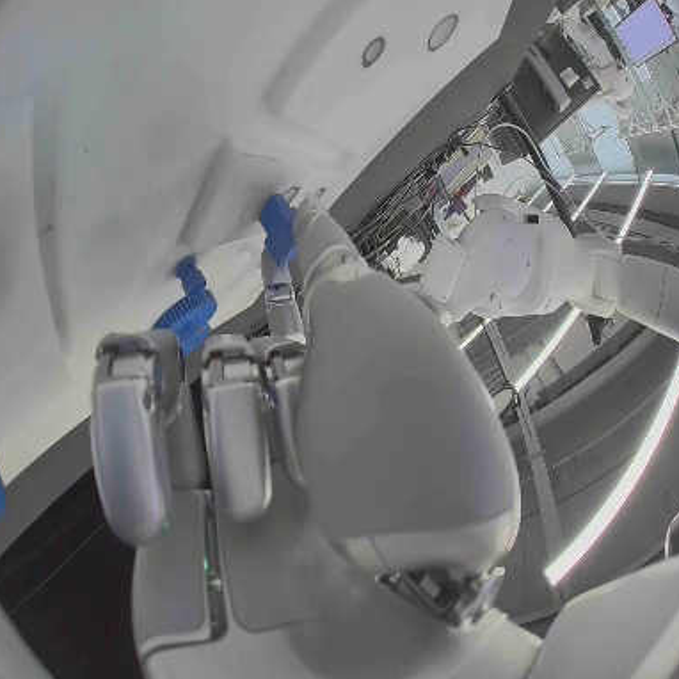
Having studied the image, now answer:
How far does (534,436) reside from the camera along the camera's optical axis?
218.6 cm

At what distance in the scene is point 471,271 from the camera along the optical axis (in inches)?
7.90

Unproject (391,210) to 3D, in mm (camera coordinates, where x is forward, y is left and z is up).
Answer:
(514, -123, 238)

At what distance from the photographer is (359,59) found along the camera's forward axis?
71 mm

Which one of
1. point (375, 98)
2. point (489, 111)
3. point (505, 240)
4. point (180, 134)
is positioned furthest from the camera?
point (489, 111)

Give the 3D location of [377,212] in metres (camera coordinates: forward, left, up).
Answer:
(0.489, -0.085, 0.222)

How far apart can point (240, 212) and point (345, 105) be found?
0.229ft

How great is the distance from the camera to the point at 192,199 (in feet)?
0.278

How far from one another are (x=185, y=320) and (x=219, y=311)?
0.097 meters

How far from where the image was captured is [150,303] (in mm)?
117

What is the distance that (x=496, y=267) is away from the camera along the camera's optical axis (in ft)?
0.628

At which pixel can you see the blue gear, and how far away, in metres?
(189, 319), 0.155 metres

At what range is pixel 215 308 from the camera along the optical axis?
0.180 metres

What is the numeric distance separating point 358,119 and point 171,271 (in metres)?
0.129

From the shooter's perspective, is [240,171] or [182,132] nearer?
[182,132]

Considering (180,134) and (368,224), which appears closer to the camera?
(180,134)

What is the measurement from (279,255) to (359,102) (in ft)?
0.265

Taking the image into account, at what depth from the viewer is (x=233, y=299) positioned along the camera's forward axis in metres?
0.252
